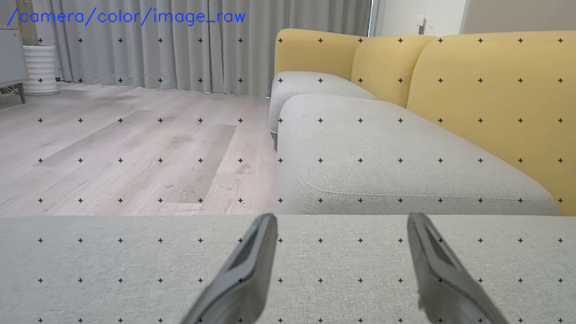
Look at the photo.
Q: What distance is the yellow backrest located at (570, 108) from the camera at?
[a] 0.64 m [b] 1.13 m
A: a
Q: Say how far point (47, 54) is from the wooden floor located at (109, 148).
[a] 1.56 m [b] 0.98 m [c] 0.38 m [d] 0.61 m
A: a
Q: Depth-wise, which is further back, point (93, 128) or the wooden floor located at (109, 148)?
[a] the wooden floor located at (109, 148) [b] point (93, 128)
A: b
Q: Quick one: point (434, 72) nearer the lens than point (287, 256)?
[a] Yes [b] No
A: b
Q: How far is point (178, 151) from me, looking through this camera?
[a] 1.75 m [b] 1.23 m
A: a
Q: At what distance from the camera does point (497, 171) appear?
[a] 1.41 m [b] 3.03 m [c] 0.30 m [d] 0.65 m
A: d
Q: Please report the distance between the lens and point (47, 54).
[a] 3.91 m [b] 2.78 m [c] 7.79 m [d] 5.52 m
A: b
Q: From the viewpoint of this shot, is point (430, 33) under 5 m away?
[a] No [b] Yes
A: b
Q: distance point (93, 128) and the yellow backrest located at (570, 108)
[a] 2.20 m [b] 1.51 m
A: a
